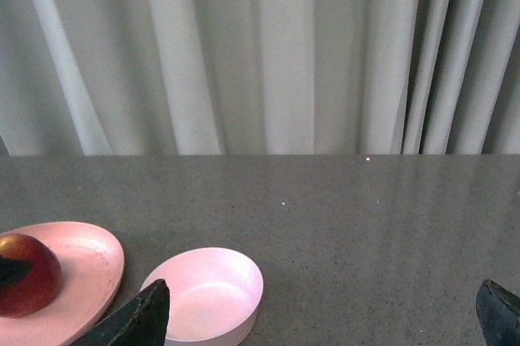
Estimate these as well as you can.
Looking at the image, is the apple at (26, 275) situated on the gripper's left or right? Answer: Left
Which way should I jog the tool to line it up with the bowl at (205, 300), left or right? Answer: Left
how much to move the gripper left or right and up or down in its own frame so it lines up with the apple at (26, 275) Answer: 10.9 inches left, then 6.9 inches down
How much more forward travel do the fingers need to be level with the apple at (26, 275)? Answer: 8.2 inches
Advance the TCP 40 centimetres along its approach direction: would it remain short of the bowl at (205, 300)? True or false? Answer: False
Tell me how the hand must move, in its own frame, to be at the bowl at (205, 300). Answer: 4.1 inches left, then 8.7 inches down, then 8.8 inches forward
